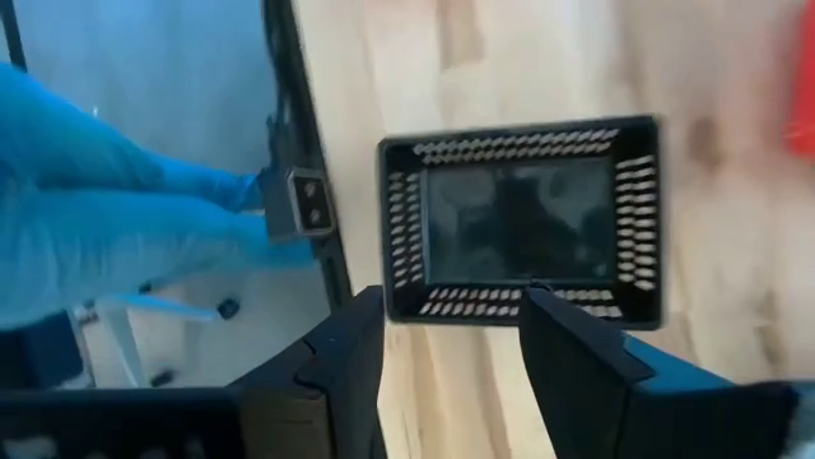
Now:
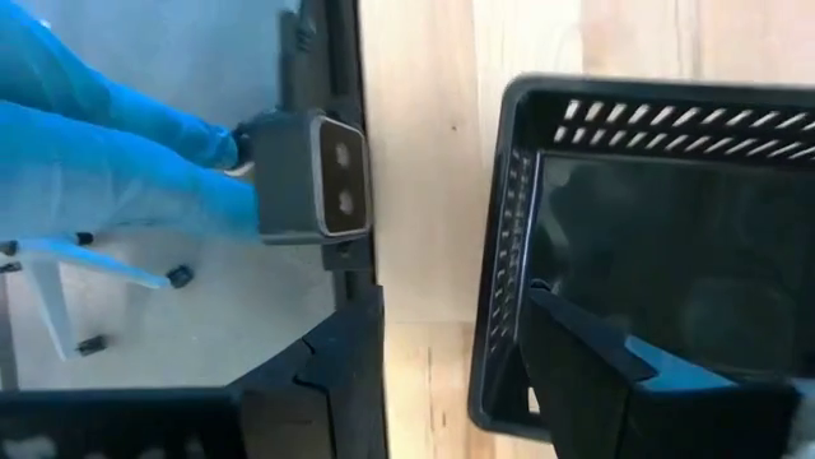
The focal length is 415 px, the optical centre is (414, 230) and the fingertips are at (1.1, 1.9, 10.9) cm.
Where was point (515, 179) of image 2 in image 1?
[397, 190]
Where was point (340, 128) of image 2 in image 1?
[306, 177]
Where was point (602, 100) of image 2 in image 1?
[437, 142]
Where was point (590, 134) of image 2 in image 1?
[444, 158]
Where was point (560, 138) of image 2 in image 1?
[430, 162]
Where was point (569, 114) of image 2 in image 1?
[418, 151]
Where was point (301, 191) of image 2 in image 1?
[288, 212]
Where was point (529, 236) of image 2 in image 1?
[427, 223]
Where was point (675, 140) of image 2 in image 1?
[496, 154]
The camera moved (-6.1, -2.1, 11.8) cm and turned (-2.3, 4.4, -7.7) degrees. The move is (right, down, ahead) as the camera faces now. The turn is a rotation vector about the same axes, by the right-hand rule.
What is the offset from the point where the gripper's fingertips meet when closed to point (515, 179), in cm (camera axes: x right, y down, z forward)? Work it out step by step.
Same point in image 1: (397, 190)
Lens distortion: small
Without the rotation = (397, 190) rotated by (2.3, -4.4, 7.7) degrees = (372, 169)
Shift in x = 372 - 515 = -143 px
Pixels from centre = 372 - 414 = -42 px
Depth = (focal length · move right - pixels from centre · move ahead) / shift = (415 · (-6.1) - (-42) · 11.8) / (-143) = (-2531.5 - (-495.6)) / (-143) = -2035.9 / (-143) = 14.2 cm
Right of the camera = (x - centre x) · depth / focal length = (515 - 414) · 14.2 / 415 = 3.5 cm
Down from the camera = (y - centre y) · depth / focal length = (179 - 230) · 14.2 / 415 = -1.7 cm
Offset = (right, down, depth) - fingertips = (3.5, -1.7, 14.2) - (1.1, 1.9, 10.9) = (2.4, -3.6, 3.3) cm
Is that point where the fingertips would close? no
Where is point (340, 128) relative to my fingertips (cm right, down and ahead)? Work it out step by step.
Same point in image 1: (306, 177)
Lens distortion: small
Without the rotation = (306, 177) rotated by (2.3, -4.4, 7.7) degrees = (280, 142)
Shift in x = 280 - 340 = -60 px
Pixels from centre = 280 - 414 = -134 px
Depth = (focal length · move right - pixels from centre · move ahead) / shift = (415 · (-6.1) - (-134) · 11.8) / (-60) = (-2531.5 - (-1581.2)) / (-60) = -950.3 / (-60) = 15.8 cm
Right of the camera = (x - centre x) · depth / focal length = (340 - 414) · 15.8 / 415 = -2.8 cm
Down from the camera = (y - centre y) · depth / focal length = (128 - 230) · 15.8 / 415 = -3.9 cm
Offset = (right, down, depth) - fingertips = (-2.8, -3.9, 15.8) - (1.1, 1.9, 10.9) = (-3.9, -5.8, 4.9) cm
Is that point where the fingertips would close? no
